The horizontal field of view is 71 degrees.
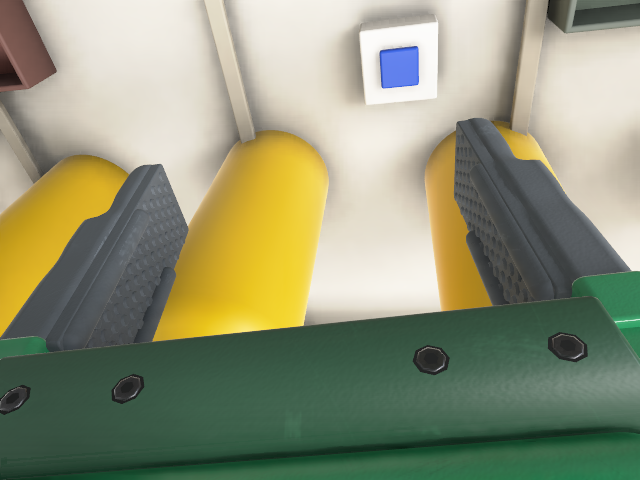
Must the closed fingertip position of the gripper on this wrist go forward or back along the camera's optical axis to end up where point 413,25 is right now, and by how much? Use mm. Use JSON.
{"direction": "forward", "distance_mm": 189}

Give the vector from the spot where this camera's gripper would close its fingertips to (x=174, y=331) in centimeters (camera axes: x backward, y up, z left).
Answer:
(-10.5, -7.3, 8.0)

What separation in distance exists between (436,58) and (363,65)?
57 millimetres

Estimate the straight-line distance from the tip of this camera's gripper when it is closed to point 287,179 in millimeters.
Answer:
231

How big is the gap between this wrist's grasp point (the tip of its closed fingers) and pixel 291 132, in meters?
0.298

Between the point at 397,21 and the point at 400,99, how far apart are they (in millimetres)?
59

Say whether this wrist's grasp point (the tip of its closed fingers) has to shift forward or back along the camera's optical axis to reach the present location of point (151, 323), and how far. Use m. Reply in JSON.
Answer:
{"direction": "back", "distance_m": 0.029}

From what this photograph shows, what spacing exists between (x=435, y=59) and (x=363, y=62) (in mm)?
56

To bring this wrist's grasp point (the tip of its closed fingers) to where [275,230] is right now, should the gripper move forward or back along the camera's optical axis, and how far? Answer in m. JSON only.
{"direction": "forward", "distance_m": 0.176}

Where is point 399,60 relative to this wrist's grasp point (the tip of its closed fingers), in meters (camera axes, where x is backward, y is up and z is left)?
(-0.200, 0.120, -0.065)

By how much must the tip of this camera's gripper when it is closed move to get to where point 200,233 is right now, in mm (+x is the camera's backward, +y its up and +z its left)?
(-166, -16, 82)

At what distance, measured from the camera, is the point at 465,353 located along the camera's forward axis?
61 millimetres

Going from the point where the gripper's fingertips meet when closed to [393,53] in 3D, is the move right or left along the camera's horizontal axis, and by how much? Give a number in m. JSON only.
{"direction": "right", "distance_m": 0.060}

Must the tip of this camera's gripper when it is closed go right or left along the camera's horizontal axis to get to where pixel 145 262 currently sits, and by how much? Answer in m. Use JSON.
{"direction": "left", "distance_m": 0.047}

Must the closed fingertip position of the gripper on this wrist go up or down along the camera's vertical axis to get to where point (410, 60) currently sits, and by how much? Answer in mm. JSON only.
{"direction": "up", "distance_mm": 120}

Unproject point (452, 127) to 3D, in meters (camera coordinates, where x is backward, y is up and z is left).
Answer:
(-0.416, 0.104, -0.122)

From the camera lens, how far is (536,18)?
33.6cm

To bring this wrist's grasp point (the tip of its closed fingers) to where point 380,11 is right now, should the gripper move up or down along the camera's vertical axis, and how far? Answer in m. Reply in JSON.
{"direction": "up", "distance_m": 0.163}

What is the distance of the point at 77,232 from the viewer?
120mm

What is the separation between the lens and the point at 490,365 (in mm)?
59
